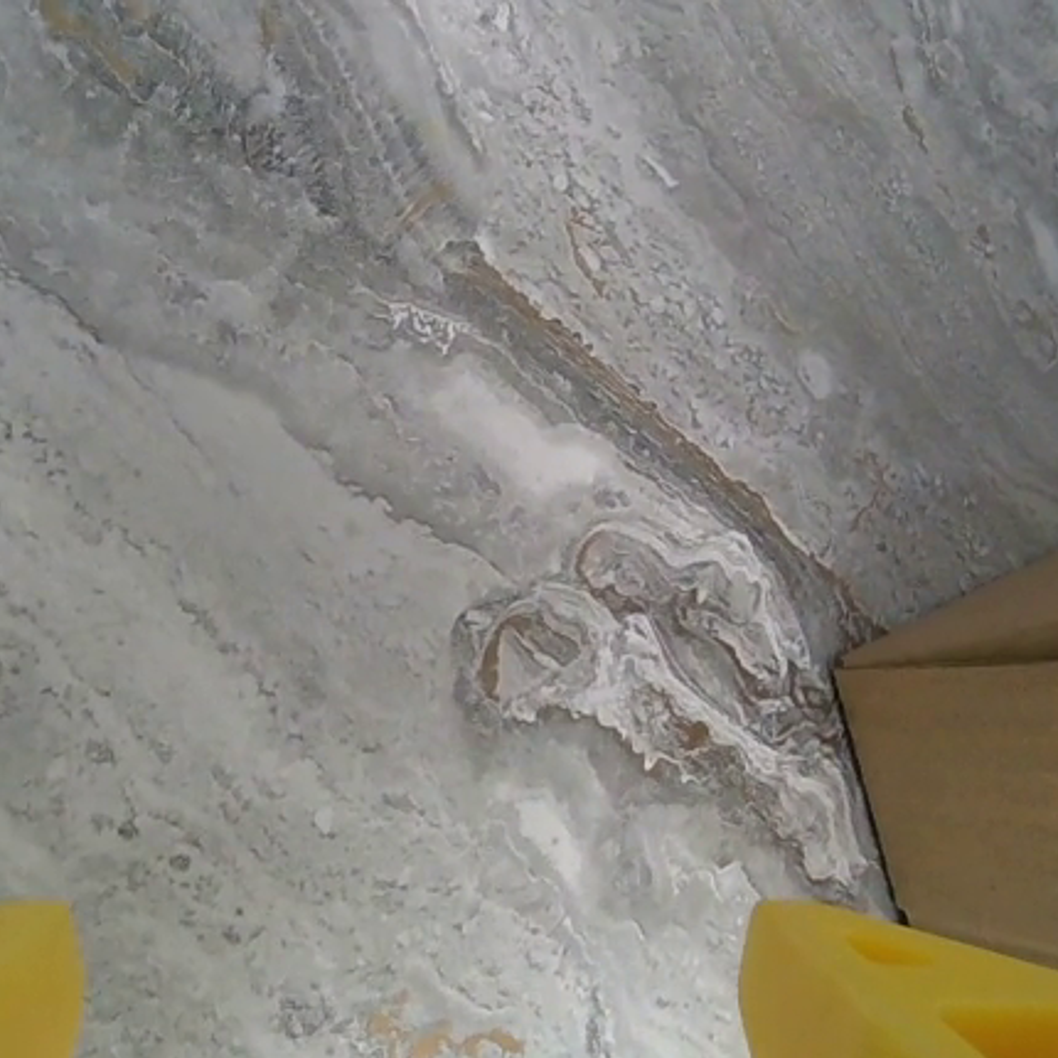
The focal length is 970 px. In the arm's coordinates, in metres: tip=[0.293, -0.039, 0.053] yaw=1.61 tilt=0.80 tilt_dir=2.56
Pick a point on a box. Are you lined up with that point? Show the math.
Box: pixel (1024, 788)
Spot straight below the gripper: (251, 903)
Offset right in the image ≈ 0.123 m
Offset up in the image ≈ 0.013 m
Image right, in the arm's axes = (cos(yaw), sin(yaw)) = (cos(1.61), sin(1.61)) = (-0.039, 0.999)
Image up, in the arm's axes = (-sin(yaw), cos(yaw)) = (-0.999, -0.039)
Move = offset right · image right + offset up · image up = 0.123 · (-0.039, 0.999) + 0.013 · (-0.999, -0.039) = (-0.018, 0.122) m
New position = tip + move = (0.293, -0.039) + (-0.018, 0.122) = (0.275, 0.083) m
Distance to move = √((-0.018)² + 0.122²) = 0.123 m
Lined up (within 0.02 m)? 0.123 ≥ 0.02, so no
